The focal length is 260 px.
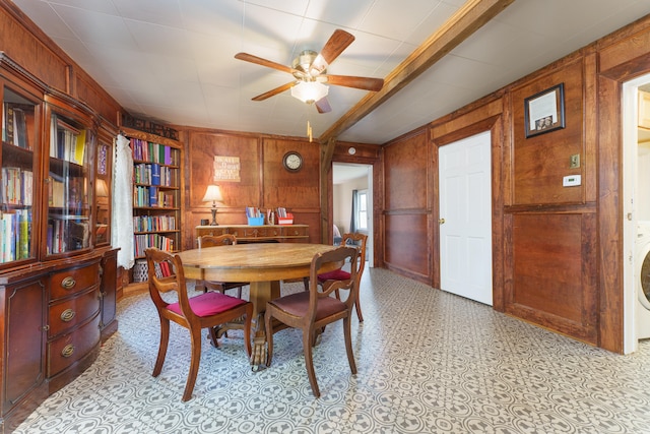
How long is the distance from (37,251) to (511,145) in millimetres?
3918

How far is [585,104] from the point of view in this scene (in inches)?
81.3

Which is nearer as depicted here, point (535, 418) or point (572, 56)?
point (535, 418)

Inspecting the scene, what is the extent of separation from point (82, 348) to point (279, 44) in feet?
8.57

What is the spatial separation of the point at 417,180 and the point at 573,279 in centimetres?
231

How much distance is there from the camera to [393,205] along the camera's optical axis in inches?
186

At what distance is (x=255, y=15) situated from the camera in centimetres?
175

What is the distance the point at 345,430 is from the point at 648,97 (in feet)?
11.1

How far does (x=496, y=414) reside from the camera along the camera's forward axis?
4.38 ft

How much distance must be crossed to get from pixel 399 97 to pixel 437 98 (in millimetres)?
444

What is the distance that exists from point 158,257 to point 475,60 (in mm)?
2864

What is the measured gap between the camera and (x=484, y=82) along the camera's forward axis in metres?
2.62

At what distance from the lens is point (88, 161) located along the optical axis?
2018 millimetres

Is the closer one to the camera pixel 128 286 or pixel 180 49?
pixel 180 49

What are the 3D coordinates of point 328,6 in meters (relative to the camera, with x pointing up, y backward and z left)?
(1.37, -1.66, -0.02)

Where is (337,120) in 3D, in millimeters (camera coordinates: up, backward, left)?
(1423, -3773, -187)

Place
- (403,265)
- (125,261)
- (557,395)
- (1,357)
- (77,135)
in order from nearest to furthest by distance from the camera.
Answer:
(1,357) < (557,395) < (77,135) < (125,261) < (403,265)

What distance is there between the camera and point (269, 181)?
445cm

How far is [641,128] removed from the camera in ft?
7.02

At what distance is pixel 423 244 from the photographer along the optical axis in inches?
157

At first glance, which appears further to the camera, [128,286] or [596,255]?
[128,286]

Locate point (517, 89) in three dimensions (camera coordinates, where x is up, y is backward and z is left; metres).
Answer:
(1.28, -2.58, -1.94)

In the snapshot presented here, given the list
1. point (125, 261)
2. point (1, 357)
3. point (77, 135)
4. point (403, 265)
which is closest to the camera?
point (1, 357)
